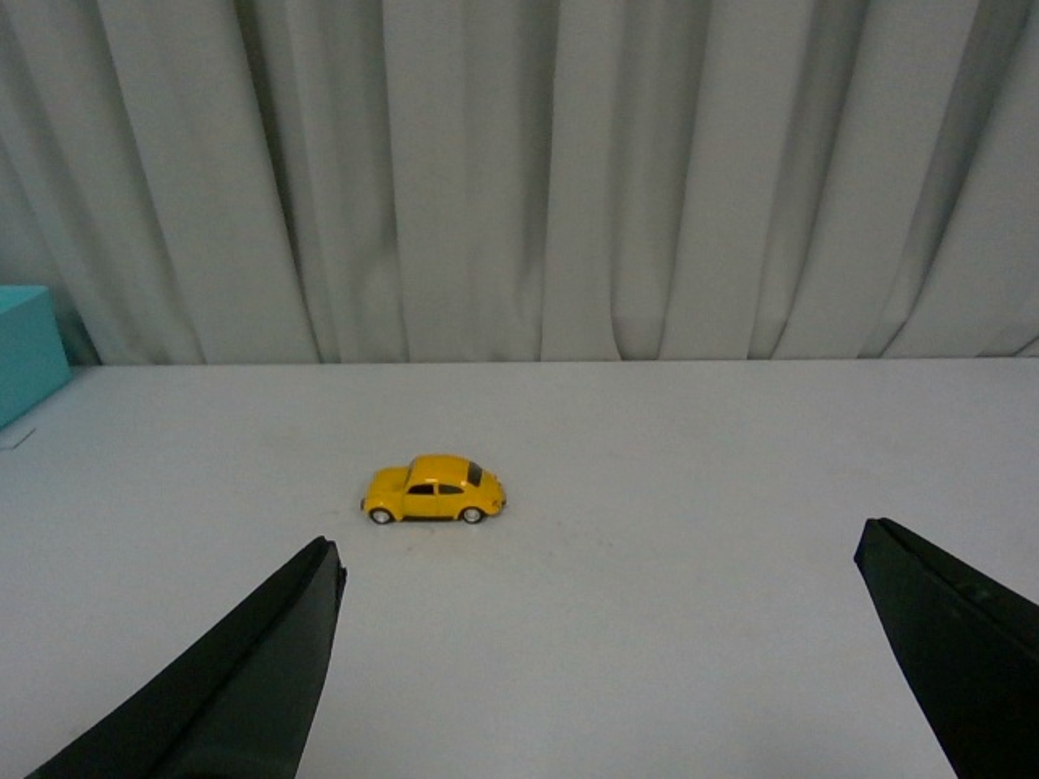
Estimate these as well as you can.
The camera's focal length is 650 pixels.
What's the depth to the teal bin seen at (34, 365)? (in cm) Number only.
62.6
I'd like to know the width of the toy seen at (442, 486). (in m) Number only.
0.046
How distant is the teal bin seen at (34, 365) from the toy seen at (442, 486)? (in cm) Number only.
46.1
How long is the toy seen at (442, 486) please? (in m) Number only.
0.097
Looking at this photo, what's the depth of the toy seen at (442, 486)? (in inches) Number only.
18.1
